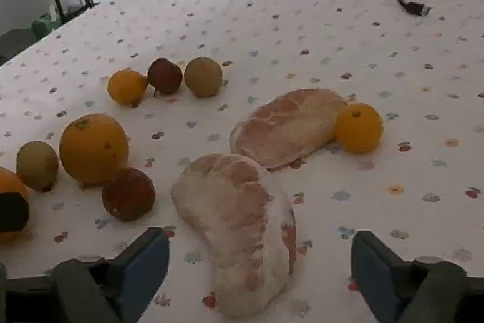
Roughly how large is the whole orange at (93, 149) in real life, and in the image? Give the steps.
True span: about 3.8 cm
Opposite edges: (87, 116), (100, 184)
Apparent span = sqrt((100 - 87)^2 + (184 - 116)^2) = 69 px
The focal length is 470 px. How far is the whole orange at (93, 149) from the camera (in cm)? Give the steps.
Depth = focal length * true span / apparent span = 470 * 3.8 / 69 = 25.9 cm
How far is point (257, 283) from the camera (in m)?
0.17
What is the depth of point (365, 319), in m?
0.16
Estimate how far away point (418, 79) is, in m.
0.29
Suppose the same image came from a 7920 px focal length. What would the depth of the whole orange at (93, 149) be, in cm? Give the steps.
Depth = focal length * true span / apparent span = 7920 * 3.8 / 69 = 436.2 cm
